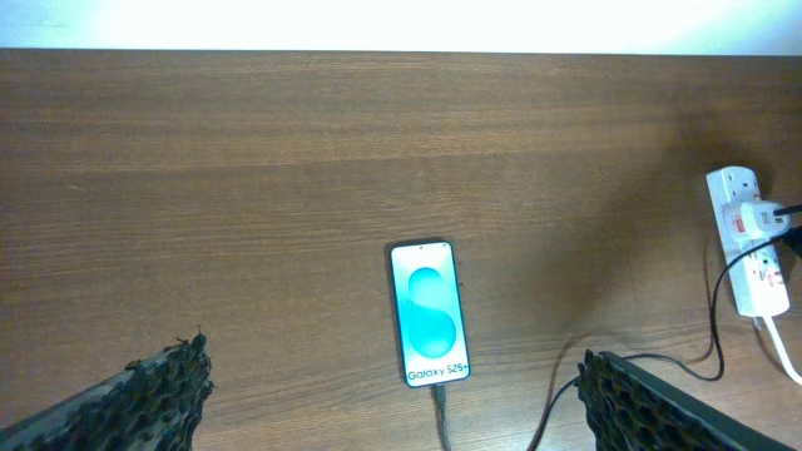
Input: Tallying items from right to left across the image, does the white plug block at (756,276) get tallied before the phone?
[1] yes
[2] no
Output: 1
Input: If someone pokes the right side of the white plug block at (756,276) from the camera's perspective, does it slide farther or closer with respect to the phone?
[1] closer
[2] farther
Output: 1
